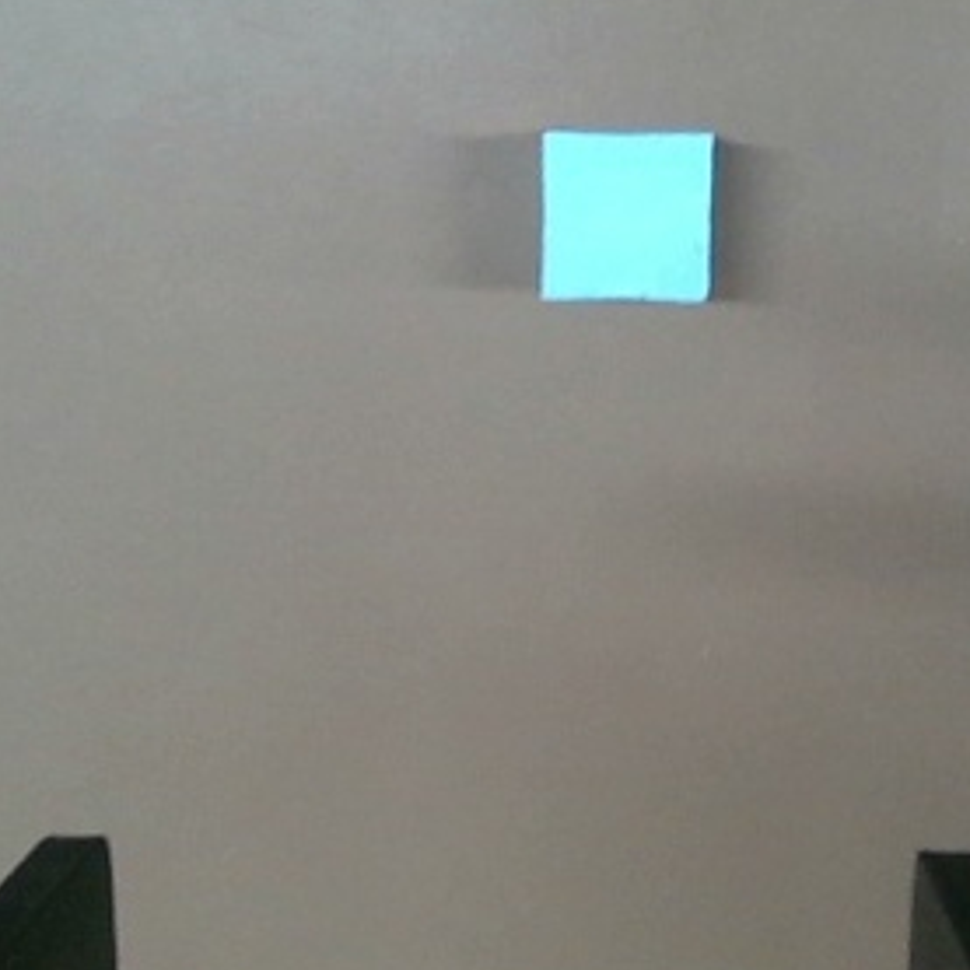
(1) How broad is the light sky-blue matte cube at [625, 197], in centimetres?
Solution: About 6 cm across.
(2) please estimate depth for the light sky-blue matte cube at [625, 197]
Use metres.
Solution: 0.47 m or so.
